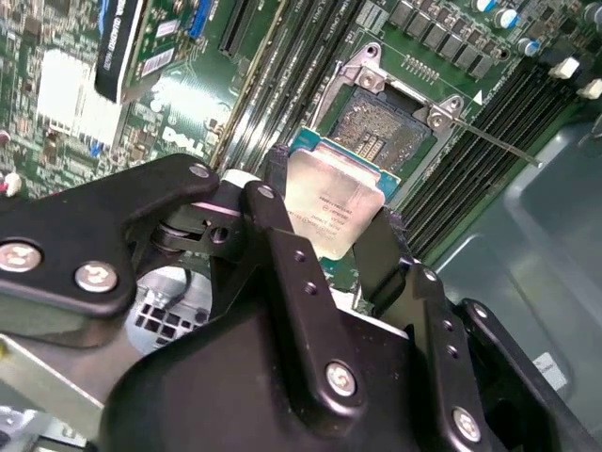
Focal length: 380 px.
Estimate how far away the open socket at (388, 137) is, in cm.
23.1
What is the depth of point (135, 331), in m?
0.289
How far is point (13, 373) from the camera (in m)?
0.060
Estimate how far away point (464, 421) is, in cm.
6.6
